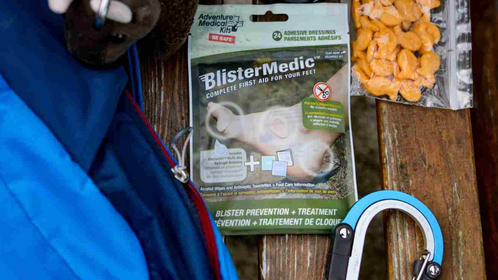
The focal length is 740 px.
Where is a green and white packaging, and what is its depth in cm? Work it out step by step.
Pixel: (270, 116)
Edge pixels: (264, 5), (281, 232)
Size in pixels = sqrt((281 - 264)**2 + (232 - 5)**2) = 228 px
True size ~ 18.0 cm
Distance from the camera = focal length * true size / size in pixels = 740 * 18.0 / 228 = 58.4 cm
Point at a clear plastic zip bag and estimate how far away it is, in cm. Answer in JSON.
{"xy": [410, 6], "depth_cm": 61.7}
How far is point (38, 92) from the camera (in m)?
0.48
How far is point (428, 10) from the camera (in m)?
0.62
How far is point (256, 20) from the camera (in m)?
0.62
